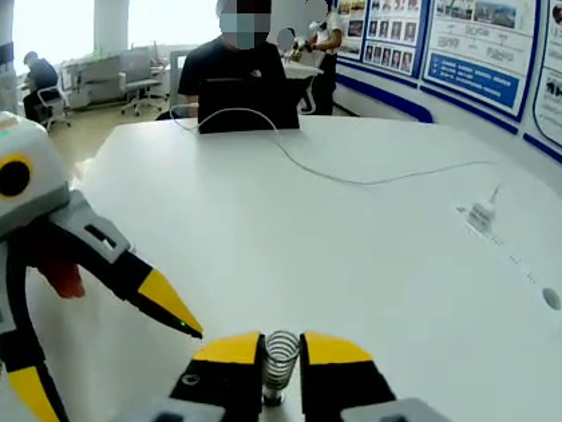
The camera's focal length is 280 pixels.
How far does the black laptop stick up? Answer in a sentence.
I'd say 4.1 inches.
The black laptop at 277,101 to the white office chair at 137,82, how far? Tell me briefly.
Close to 149.7 inches.
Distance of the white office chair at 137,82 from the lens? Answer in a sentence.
Its depth is about 133.8 inches.
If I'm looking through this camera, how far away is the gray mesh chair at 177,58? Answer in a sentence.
The gray mesh chair at 177,58 sits about 48.1 inches away.
